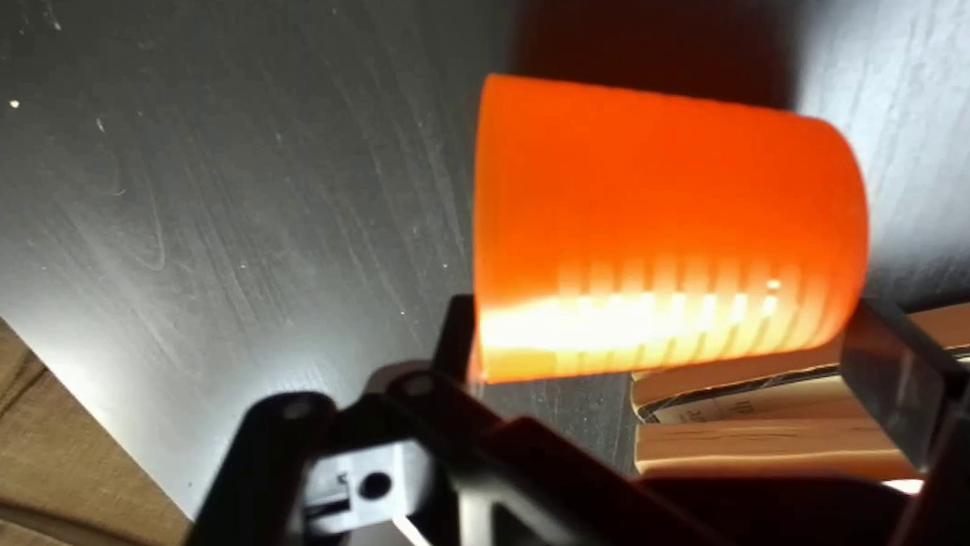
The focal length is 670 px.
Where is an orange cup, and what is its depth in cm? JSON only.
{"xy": [671, 207], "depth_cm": 13.3}
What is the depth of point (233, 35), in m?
0.193
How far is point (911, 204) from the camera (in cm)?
20.1
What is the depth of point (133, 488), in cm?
101.6
